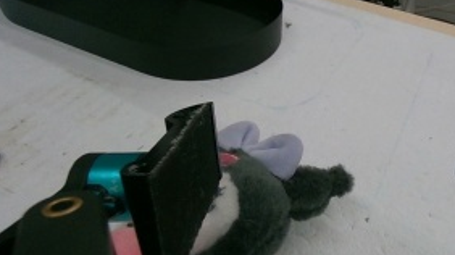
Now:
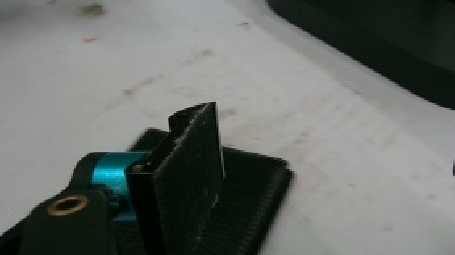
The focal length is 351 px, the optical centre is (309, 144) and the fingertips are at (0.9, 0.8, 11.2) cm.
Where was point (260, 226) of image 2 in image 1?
out of view
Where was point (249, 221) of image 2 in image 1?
out of view
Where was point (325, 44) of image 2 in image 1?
[62, 43]
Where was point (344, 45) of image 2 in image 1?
[82, 43]
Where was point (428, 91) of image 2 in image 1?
[157, 69]
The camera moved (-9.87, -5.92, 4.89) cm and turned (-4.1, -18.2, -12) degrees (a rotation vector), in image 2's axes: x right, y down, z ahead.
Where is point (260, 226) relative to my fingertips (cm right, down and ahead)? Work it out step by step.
In image 1: out of view, so can't triangulate
Estimated depth ≈ 17.5 cm
Right of the camera = (x - centre x) * depth / focal length = (260 - 309) * 17.5 / 351 = -2.4 cm
Down from the camera = (y - centre y) * depth / focal length = (226 - 144) * 17.5 / 351 = 4.1 cm
Offset = (right, down, depth) - fingertips = (-2.4, 4.1, 17.5) - (0.9, 0.8, 11.2) = (-3.3, 3.3, 6.3) cm
Between the fingers? no
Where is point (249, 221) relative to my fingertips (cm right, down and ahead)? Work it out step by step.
In image 1: out of view, so can't triangulate
Estimated depth ≈ 17.5 cm
Right of the camera = (x - centre x) * depth / focal length = (249 - 309) * 17.5 / 351 = -3.0 cm
Down from the camera = (y - centre y) * depth / focal length = (221 - 144) * 17.5 / 351 = 3.8 cm
Offset = (right, down, depth) - fingertips = (-3.0, 3.8, 17.5) - (0.9, 0.8, 11.2) = (-3.9, 3.0, 6.3) cm
Between the fingers? no
